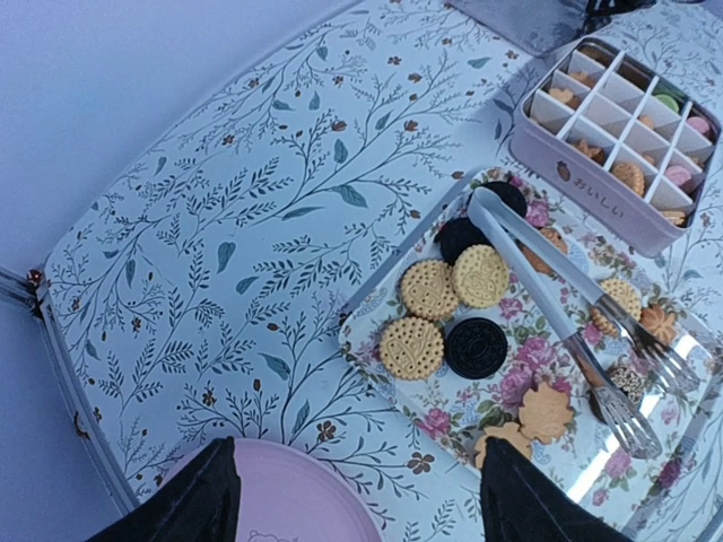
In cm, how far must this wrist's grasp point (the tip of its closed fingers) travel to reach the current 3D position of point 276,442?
21.6

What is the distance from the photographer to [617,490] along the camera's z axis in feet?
0.712

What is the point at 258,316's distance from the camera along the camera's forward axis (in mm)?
320

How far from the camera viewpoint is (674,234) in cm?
23.4

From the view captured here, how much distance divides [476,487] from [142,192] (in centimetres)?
44.7

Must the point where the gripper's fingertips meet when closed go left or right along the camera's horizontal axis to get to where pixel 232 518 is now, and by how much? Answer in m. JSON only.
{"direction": "left", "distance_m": 0.034}

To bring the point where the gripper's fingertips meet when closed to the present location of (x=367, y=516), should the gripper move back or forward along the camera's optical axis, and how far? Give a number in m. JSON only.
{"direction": "forward", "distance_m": 0.137}

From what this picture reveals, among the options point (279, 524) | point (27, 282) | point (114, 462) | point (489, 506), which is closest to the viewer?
point (489, 506)

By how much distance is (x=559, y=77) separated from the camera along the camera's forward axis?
0.307 metres

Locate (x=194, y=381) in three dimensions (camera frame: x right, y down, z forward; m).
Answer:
(-0.143, 0.101, 0.308)

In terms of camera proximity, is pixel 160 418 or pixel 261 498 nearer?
pixel 261 498

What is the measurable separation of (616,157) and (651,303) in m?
0.130

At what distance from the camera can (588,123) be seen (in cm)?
27.9

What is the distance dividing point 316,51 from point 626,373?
0.480 m

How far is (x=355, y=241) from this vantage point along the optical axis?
331 millimetres

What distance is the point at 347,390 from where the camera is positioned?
0.940 ft

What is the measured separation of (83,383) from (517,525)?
16.53 inches

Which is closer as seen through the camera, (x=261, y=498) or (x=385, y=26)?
(x=261, y=498)

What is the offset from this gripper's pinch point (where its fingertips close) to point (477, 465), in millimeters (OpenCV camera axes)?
(82, 86, 140)

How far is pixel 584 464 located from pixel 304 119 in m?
0.417

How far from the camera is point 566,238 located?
0.297 meters

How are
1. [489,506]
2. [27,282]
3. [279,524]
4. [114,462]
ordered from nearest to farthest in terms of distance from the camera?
[489,506]
[279,524]
[114,462]
[27,282]

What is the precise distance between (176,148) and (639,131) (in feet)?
1.628

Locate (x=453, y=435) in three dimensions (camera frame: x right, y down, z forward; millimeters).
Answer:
(70, 124, 259)

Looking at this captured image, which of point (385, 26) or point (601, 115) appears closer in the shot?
point (601, 115)

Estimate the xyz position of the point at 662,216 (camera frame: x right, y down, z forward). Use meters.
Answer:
(0.237, -0.039, 0.234)

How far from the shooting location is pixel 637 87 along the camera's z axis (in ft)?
1.009
